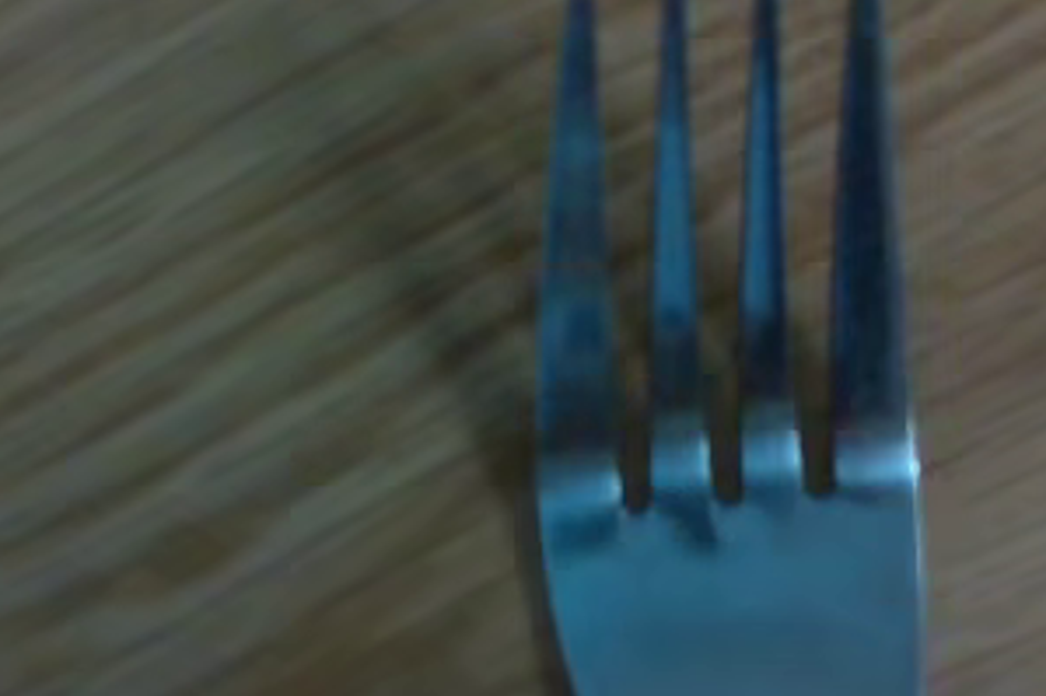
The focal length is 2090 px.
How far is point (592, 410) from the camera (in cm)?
14.5
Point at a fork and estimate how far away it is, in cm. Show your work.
Position in the image: (736, 606)
Endpoints: (552, 623), (922, 595)
Size in pixels = √((922 − 552)² + (623 − 595)²) = 371 px
Real size ≈ 2.5 cm
Depth = focal length × real size / size in pixels = 2090 × 2.5 / 371 = 14.1 cm
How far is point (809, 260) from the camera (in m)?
0.15
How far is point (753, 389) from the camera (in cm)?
14.5
